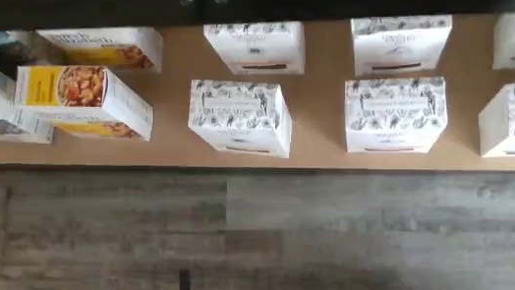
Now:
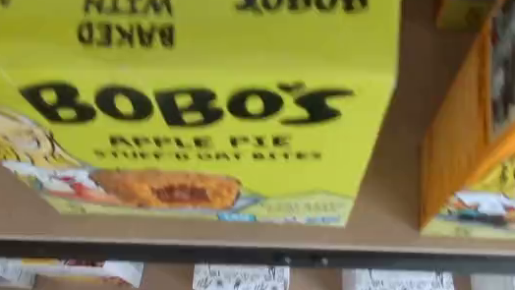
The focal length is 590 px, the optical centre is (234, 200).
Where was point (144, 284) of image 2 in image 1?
[155, 138]
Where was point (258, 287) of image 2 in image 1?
[251, 123]
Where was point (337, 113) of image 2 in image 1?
out of view
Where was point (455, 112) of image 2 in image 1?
out of view
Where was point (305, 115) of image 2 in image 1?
out of view
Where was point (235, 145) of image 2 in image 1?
out of view
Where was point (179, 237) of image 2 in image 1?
out of view
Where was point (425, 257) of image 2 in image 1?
out of view
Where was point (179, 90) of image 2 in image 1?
out of view
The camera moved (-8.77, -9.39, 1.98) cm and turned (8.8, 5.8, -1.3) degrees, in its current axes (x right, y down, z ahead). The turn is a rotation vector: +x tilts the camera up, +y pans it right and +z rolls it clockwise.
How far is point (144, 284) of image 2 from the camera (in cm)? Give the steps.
Match in image 1: (155, 138)
Lens distortion: small
Without the rotation = (155, 138) rotated by (-8.8, -5.8, 1.3) degrees = (94, 226)
Shift in y = 226 - 284 = -58 px
Pixels from centre = 226 - 200 = 26 px
Depth = (focal length × move down - pixels from centre × move ahead) / shift = (590 × (-9.39) - 26 × 1.98) / (-58) = (-5540.1 - 51.48) / (-58) = -5591.58 / (-58) = 96.4 cm
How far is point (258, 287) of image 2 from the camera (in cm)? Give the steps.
Match in image 1: (251, 123)
Lens distortion: small
Without the rotation = (251, 123) rotated by (-8.8, -5.8, 1.3) degrees = (192, 214)
Shift in y = 214 - 287 = -73 px
Pixels from centre = 214 - 200 = 14 px
Depth = (focal length × move down - pixels from centre × move ahead) / shift = (590 × (-9.39) - 14 × 1.98) / (-73) = (-5540.1 - 27.72) / (-73) = -5567.82 / (-73) = 76.3 cm
